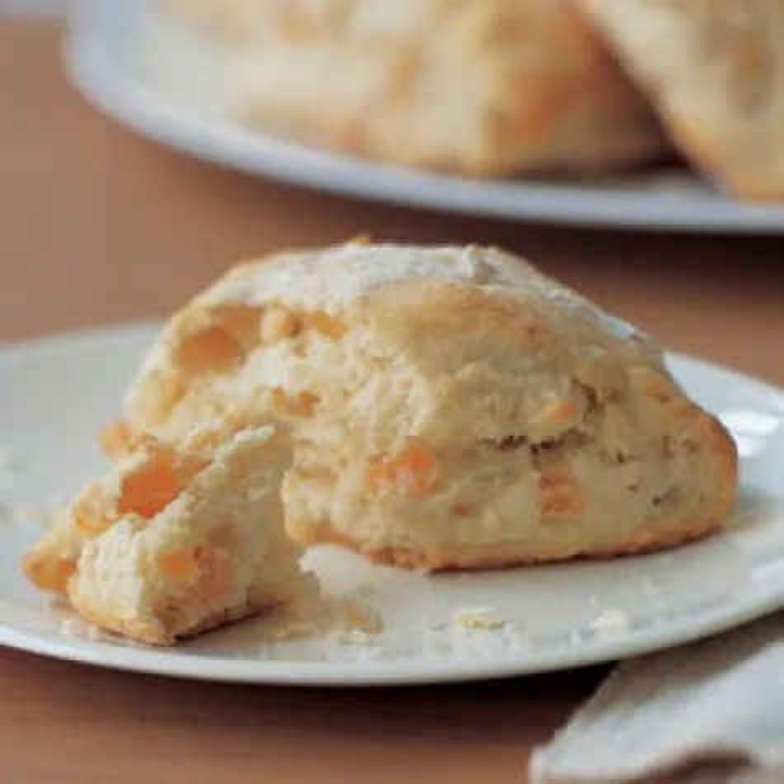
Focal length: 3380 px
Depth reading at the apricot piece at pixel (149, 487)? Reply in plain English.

Looking through the camera, the apricot piece at pixel (149, 487) is about 523 mm away.

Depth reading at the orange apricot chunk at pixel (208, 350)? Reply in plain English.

Looking through the camera, the orange apricot chunk at pixel (208, 350) is about 570 mm away.

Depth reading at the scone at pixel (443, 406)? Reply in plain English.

Looking through the camera, the scone at pixel (443, 406) is about 535 mm away.

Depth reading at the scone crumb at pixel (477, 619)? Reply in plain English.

Looking through the camera, the scone crumb at pixel (477, 619) is about 517 mm away.

